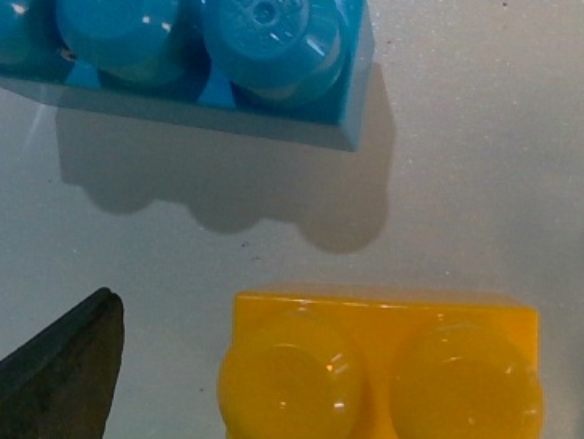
<question>Give the depth of the yellow block at <423, 374> relative to the camera.
[a] 162 millimeters
[b] 80 millimeters
[c] 56 millimeters
[d] 114 millimeters</question>
<answer>[d] 114 millimeters</answer>
<question>is it lined up with the yellow block at <423, 374> within 40 millimeters or not
[a] No
[b] Yes</question>
<answer>[b] Yes</answer>
